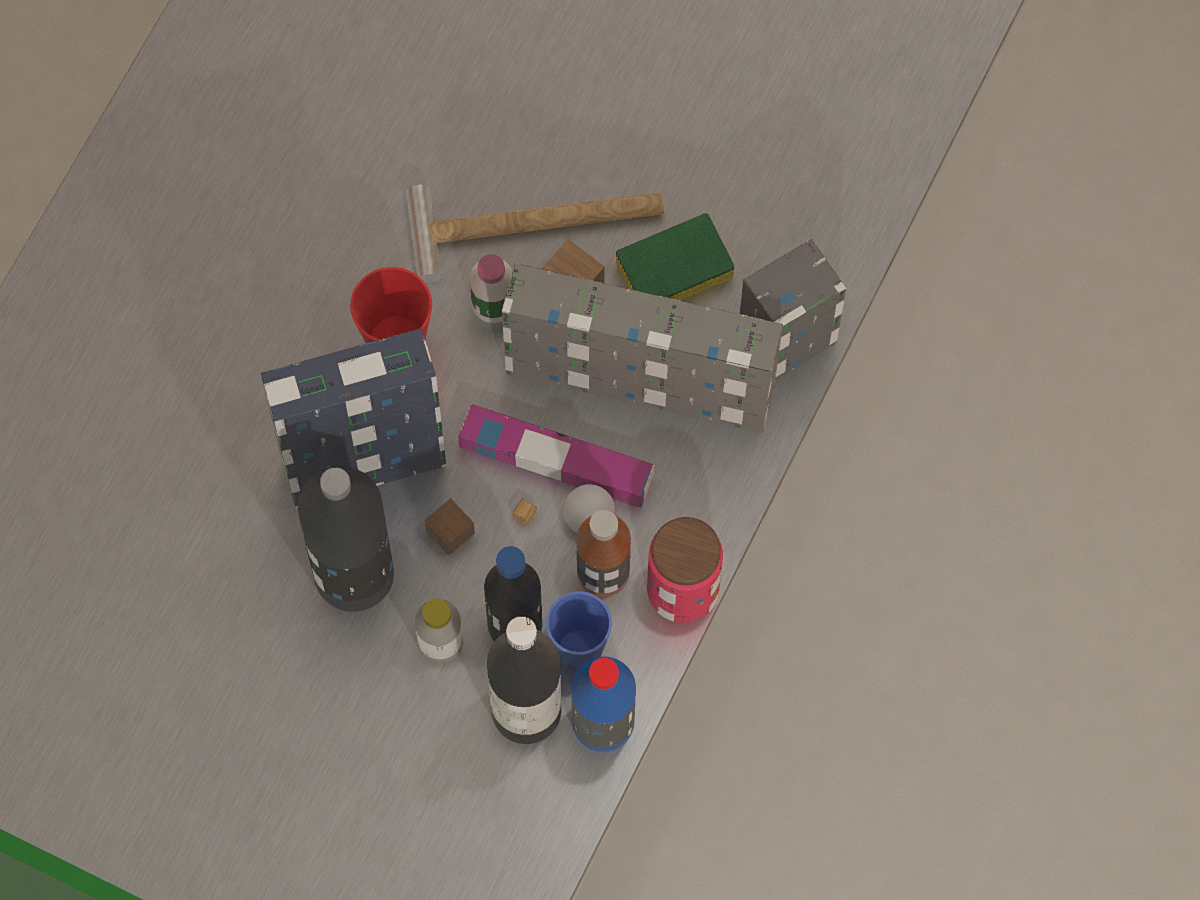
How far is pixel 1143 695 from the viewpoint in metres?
4.60

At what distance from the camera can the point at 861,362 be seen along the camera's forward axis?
15.577ft

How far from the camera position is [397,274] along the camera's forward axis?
395.8 cm

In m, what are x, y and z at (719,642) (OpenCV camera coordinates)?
(0.154, 0.247, 4.619)

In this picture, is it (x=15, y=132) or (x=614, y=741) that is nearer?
(x=614, y=741)

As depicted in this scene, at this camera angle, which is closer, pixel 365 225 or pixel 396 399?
pixel 396 399

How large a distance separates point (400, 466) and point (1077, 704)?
3.594 feet

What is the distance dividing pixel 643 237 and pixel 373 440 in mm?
441

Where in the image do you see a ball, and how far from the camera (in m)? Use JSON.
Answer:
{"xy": [586, 504], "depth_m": 3.916}

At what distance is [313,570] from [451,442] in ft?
0.79

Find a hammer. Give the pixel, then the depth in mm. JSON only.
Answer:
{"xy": [510, 222], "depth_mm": 4061}

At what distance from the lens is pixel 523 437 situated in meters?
3.96

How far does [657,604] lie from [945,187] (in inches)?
44.81

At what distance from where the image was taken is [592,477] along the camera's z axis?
12.952ft

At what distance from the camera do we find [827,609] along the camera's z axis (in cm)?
463.4

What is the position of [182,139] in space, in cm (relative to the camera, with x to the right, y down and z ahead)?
(-47.9, -35.6, 412.1)

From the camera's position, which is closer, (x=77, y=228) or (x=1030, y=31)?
(x=77, y=228)

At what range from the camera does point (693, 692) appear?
15.082 feet

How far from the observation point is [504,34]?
164.03 inches
